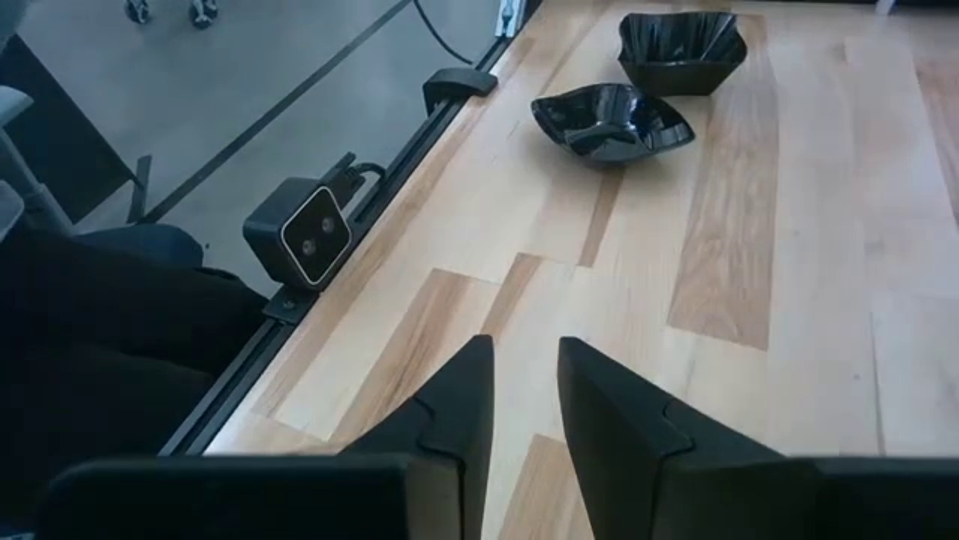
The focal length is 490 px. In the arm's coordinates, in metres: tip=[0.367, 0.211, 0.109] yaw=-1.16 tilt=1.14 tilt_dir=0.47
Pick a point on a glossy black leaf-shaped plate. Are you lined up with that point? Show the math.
Glossy black leaf-shaped plate: pixel (615, 125)
Going straight down, the gripper lands at: (542, 524)
Offset right in the picture ~ 0.071 m
Offset up in the picture ~ 0.240 m
Picture right, in the arm's axes = (cos(yaw), sin(yaw)) = (cos(-1.16), sin(-1.16)) = (0.399, -0.917)
Picture up, in the arm's axes = (-sin(yaw), cos(yaw)) = (0.917, 0.399)
Move = offset right * picture right + offset up * picture up = 0.071 * (0.399, -0.917) + 0.240 * (0.917, 0.399) = (0.248, 0.031) m
New position = tip + move = (0.367, 0.211) + (0.248, 0.031) = (0.615, 0.242) m
Distance to move = sqrt(0.248**2 + 0.031**2) = 0.250 m
Lined up (within 0.02 m)? 0.250 >= 0.02, so no
